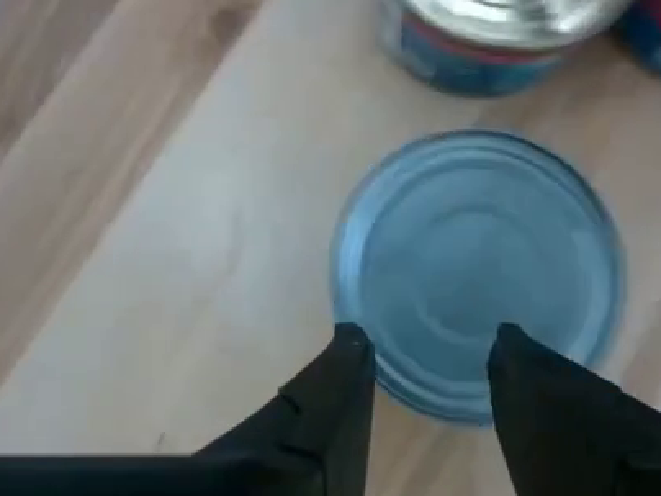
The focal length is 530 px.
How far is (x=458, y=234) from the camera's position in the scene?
0.15 meters

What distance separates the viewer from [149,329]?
182 millimetres

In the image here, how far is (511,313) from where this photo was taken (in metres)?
0.15

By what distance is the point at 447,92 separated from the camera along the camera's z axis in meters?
0.19

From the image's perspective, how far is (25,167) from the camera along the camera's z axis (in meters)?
0.19

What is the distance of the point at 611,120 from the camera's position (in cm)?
18.6

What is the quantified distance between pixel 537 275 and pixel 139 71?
0.497 feet

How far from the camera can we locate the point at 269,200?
186mm

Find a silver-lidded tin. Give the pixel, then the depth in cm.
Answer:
(481,272), 15.1 cm

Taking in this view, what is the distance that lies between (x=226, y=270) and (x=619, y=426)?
0.467 feet

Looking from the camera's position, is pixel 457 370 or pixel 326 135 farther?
pixel 326 135

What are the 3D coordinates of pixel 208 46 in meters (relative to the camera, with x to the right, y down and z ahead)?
(-0.043, -0.071, 0.194)

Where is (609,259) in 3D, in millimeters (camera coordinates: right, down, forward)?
(82, 3, 149)

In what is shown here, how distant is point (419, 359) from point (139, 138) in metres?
0.12

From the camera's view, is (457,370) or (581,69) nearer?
(457,370)

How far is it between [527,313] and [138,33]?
16.4cm

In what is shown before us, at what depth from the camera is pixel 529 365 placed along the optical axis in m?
0.08
